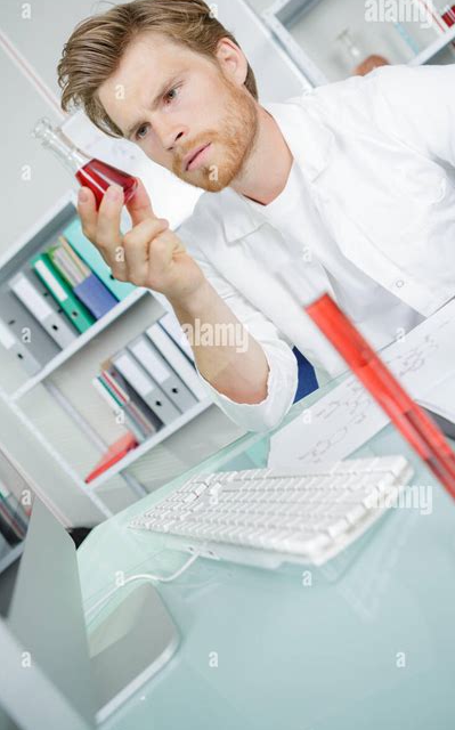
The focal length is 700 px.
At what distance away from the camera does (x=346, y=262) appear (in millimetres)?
1334

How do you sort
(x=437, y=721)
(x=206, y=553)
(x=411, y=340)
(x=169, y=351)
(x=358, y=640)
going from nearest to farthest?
(x=437, y=721), (x=358, y=640), (x=206, y=553), (x=411, y=340), (x=169, y=351)

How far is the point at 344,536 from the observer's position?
54 cm

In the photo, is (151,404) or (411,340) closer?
(411,340)

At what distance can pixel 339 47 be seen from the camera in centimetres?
246

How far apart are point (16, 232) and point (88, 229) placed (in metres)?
1.95

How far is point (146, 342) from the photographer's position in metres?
2.34

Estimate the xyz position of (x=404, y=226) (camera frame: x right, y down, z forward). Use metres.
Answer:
(0.31, -0.24, 1.25)

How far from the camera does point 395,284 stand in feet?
4.07

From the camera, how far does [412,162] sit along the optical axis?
48.5 inches

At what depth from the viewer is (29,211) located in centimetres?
274

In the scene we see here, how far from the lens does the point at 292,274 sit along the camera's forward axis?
1369 mm

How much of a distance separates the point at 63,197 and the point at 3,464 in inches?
68.0

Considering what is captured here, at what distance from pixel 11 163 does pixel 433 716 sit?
8.78 feet

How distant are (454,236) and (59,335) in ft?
5.07

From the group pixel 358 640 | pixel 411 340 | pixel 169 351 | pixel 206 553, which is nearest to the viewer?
pixel 358 640

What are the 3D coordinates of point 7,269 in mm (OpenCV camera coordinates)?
(-778, -337, 2470)

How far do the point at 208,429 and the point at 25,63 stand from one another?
1.58m

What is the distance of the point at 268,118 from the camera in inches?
52.9

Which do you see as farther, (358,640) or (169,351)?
(169,351)

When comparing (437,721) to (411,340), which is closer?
(437,721)

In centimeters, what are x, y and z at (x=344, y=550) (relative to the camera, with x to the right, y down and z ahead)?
(11, 17, 63)

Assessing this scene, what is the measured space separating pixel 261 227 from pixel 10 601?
0.99 metres
